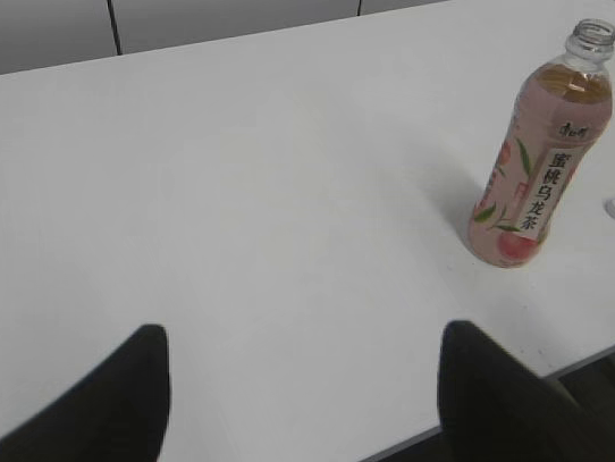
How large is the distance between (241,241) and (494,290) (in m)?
0.207

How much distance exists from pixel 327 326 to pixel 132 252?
0.171 m

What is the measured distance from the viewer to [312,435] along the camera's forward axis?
0.368 metres

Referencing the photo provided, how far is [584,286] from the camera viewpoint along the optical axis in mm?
457

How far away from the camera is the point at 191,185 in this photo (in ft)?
1.661

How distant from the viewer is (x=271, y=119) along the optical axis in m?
0.572

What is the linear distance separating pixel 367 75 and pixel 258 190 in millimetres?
217

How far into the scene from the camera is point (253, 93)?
1.959 feet

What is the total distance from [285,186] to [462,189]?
0.545 ft

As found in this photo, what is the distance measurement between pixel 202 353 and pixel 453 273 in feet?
0.681

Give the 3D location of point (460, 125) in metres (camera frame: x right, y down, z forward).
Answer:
(0.161, -0.112, 0.590)

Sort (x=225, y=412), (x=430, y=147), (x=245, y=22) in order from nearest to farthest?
(x=225, y=412) < (x=430, y=147) < (x=245, y=22)

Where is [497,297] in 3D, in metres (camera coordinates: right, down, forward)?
(0.148, 0.052, 0.444)

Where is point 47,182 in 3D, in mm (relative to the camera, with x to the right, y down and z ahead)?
(-235, -44, 500)

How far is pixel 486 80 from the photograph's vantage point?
2.119 ft

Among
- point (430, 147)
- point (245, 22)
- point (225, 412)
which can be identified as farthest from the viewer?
point (245, 22)

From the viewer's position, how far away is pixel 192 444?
0.361 meters

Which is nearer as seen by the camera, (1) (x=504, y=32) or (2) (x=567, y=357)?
(2) (x=567, y=357)

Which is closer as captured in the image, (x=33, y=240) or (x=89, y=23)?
(x=33, y=240)

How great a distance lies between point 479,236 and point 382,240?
78 mm

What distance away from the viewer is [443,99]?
0.616 m

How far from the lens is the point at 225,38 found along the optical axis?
72.8 cm
